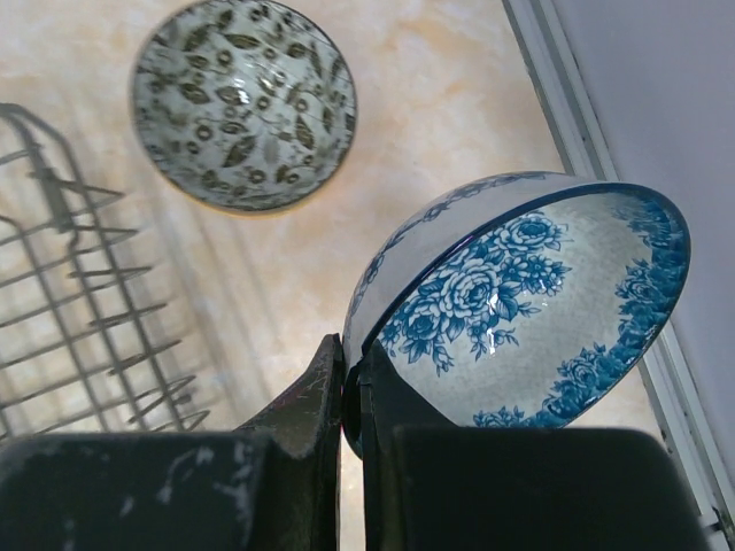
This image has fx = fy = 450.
Question: The beige table near (436, 138) closer than 20 cm to the lens? Yes or no?
Answer: No.

Question: What's farther from the viewpoint: the grey-green leaf-patterned round bowl near (244, 106) or the surface at (247, 393)?
Answer: surface at (247, 393)

Question: Compute the depth of the surface at (510, 377) in camera coordinates. Answer in centimetres. Just the number.
Answer: 17.8

Question: So how far away from us is the surface at (95, 66) in this picture, in centimetres? Just the number.
Answer: 33.0

Question: Could you estimate how far the surface at (604, 373) is from the camera, in centimetres? Just the number.
Answer: 17.3

